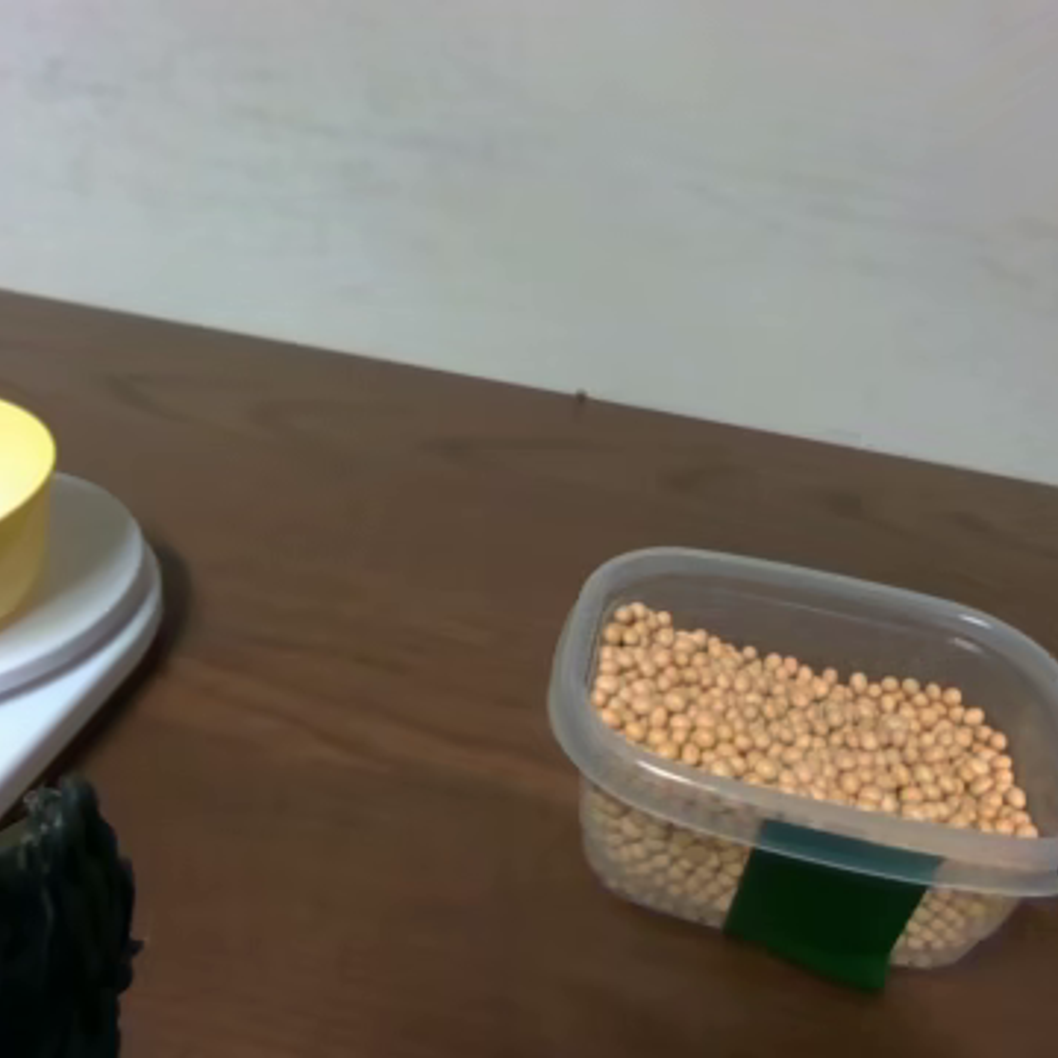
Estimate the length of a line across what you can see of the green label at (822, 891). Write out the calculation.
True size ~ 4.7 cm
Opposite edges: (751, 861), (905, 927)
Size in pixels = sqrt((905 - 751)**2 + (927 - 861)**2) = 168 px
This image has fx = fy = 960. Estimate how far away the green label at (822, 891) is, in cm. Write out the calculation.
Depth = focal length * true size / size in pixels = 960 * 4.7 / 168 = 26.9 cm
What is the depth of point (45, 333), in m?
0.604
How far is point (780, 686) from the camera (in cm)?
31.3
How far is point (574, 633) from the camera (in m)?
0.291
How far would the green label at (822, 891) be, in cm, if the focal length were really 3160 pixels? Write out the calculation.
Depth = focal length * true size / size in pixels = 3160 * 4.7 / 168 = 88.4 cm
